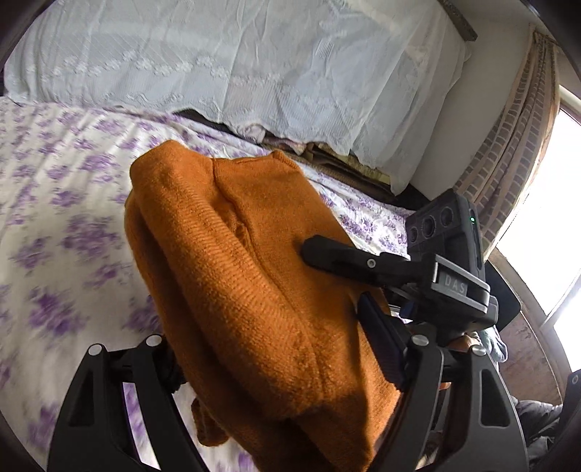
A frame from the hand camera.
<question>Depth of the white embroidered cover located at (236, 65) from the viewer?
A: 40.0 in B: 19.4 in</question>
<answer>B</answer>
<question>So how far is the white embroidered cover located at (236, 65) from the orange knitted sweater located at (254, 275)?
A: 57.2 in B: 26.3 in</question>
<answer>B</answer>
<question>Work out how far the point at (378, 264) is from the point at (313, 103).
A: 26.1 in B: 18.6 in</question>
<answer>A</answer>
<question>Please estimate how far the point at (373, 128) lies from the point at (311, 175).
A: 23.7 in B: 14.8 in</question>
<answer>B</answer>
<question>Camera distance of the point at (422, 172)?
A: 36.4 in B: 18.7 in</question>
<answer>A</answer>
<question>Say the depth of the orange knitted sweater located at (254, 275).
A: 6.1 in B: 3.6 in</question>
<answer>B</answer>
